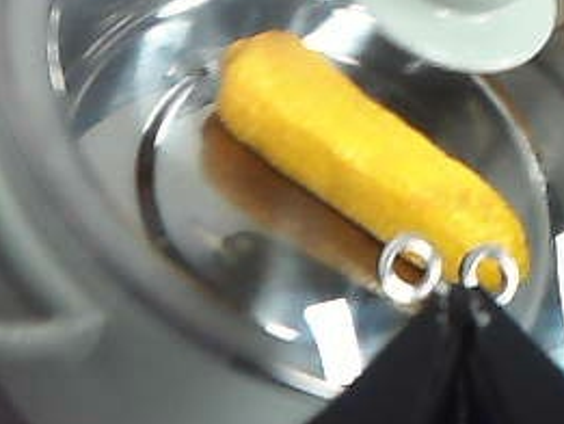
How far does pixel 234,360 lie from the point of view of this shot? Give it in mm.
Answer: 238 mm
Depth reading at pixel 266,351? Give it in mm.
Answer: 239 mm
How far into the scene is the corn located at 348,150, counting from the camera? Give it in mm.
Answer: 342 mm
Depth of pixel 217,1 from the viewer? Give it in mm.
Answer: 372 mm
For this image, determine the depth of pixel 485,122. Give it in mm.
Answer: 385 mm
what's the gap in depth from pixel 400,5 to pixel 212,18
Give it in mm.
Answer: 106 mm
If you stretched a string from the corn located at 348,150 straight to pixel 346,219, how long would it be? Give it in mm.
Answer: 27 mm
